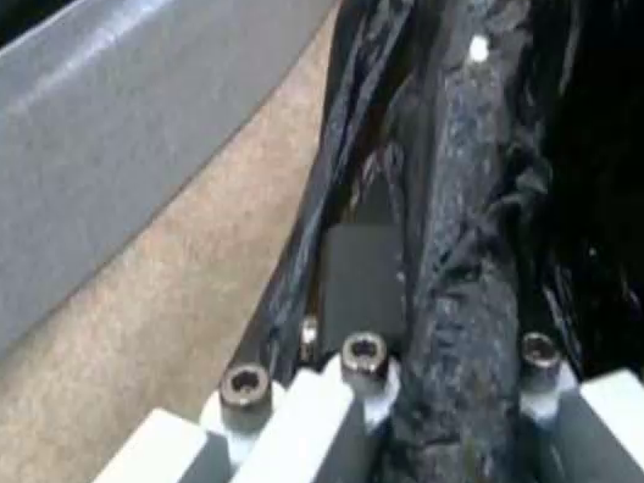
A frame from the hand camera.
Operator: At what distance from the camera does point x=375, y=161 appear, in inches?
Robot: 5.5
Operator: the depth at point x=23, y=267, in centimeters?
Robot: 50.6
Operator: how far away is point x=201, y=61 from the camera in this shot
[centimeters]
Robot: 56.8
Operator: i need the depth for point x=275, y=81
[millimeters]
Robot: 691
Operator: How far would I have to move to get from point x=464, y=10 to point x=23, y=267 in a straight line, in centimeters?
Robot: 47.7
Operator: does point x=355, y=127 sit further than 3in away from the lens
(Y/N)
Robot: Y
